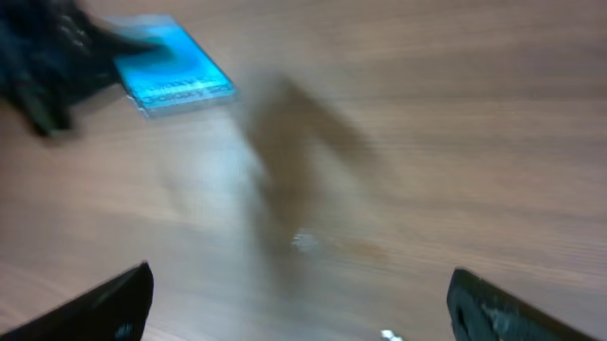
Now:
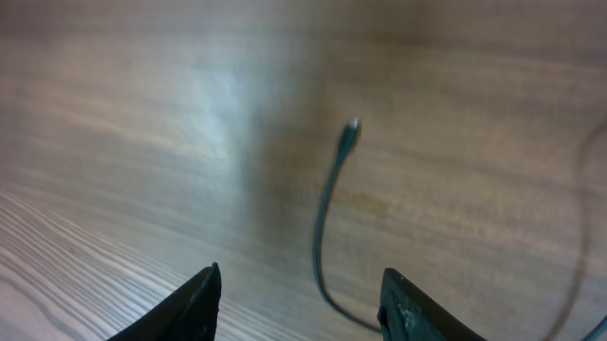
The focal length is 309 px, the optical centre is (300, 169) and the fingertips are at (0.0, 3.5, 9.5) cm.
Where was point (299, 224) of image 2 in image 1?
[301, 276]
